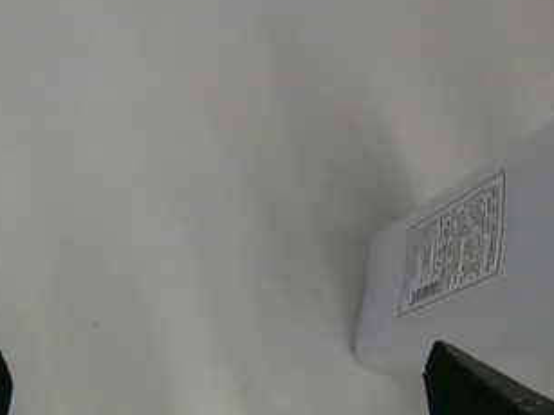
Between point (529, 2) and point (208, 139), which is further from where the shot was taken?
Probably point (529, 2).
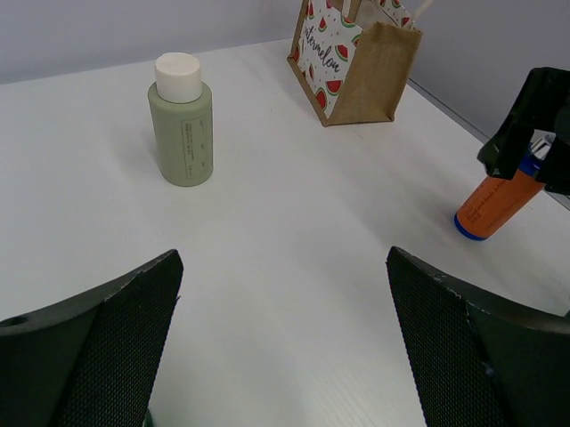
Between point (513, 394) and point (324, 206), which is further from where the shot was taken?
Probably point (324, 206).
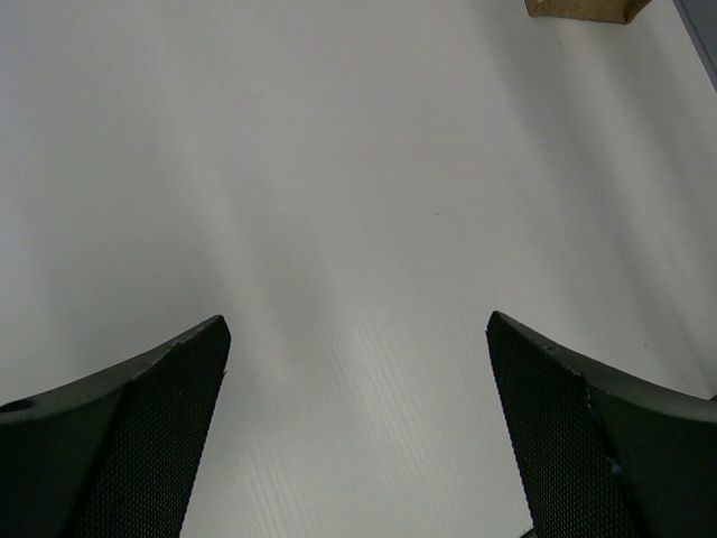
Between point (240, 61) and point (568, 483), which is further from where the shot was taken?
Probably point (240, 61).
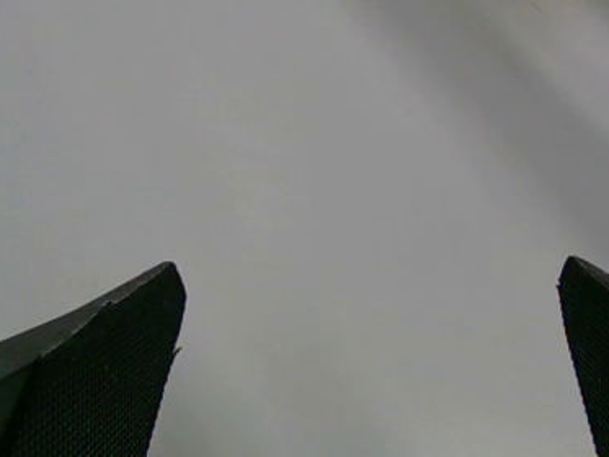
Between point (529, 67) and point (183, 423), which is further from where the shot was taken?
Probably point (529, 67).
